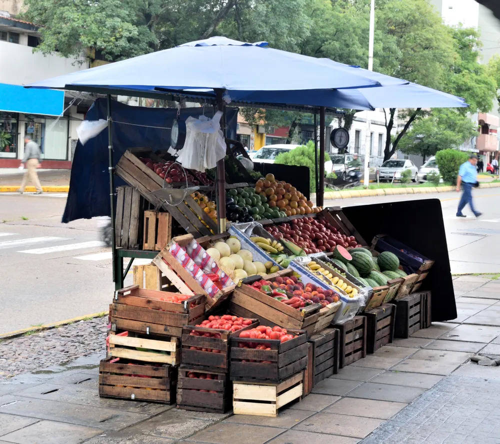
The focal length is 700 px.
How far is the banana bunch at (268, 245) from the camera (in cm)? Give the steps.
Edges: (249, 238), (283, 248)
True span: about 34.0 cm
Span in pixels = sqrt((283 - 249)^2 + (248 - 238)^2) = 35 px
Distance from the camera = focal length * true span / span in pixels = 700 * 34.0 / 35 = 680.0 cm
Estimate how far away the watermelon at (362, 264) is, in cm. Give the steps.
Edges: (362, 251), (362, 275)
True span: about 24.4 cm
Span in pixels = 275 - 251 = 24 px
Distance from the camera = focal length * true span / span in pixels = 700 * 24.4 / 24 = 711.7 cm
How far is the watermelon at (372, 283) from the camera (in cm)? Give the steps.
Edges: (366, 277), (377, 287)
True span: about 14.2 cm
Span in pixels = sqrt((377 - 366)^2 + (287 - 277)^2) = 15 px
Distance from the camera = focal length * true span / span in pixels = 700 * 14.2 / 15 = 662.7 cm
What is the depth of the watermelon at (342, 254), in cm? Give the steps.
Edges: (334, 248), (352, 259)
True span: about 21.7 cm
Span in pixels = sqrt((352 - 334)^2 + (259 - 248)^2) = 21 px
Distance from the camera = focal length * true span / span in pixels = 700 * 21.7 / 21 = 723.3 cm
